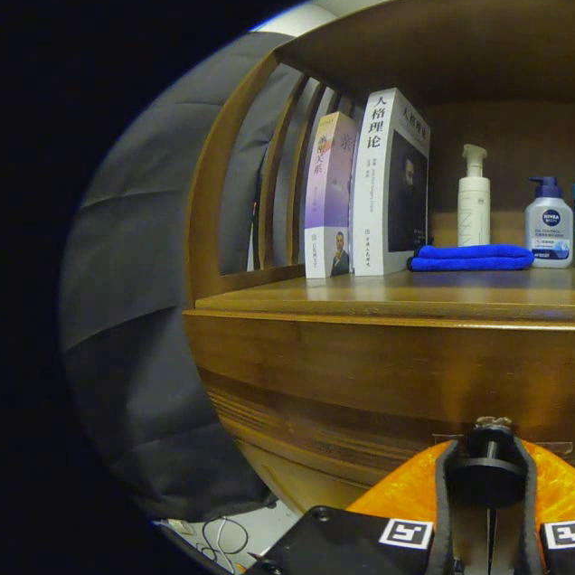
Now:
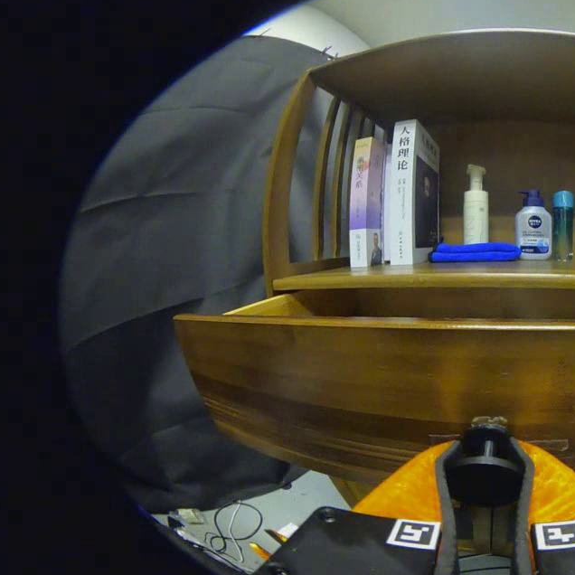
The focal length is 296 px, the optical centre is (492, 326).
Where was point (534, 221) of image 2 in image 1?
[551, 216]
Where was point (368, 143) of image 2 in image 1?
[334, 119]
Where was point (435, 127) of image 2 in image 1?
[427, 106]
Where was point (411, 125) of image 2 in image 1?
[390, 94]
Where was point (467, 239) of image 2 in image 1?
[463, 239]
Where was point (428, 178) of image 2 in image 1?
[412, 162]
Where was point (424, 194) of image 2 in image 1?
[405, 182]
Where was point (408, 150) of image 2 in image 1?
[382, 123]
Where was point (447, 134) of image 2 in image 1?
[441, 113]
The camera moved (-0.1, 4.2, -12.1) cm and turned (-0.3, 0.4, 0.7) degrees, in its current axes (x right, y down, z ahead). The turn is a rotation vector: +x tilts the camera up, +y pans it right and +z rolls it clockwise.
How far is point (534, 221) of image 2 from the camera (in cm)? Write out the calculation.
Match in image 1: (551, 216)
Lens distortion: too large to triangulate
Depth ≈ 46.8 cm
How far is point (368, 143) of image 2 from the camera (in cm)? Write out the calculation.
Match in image 1: (334, 119)
Lens distortion: too large to triangulate
Depth ≈ 34.3 cm
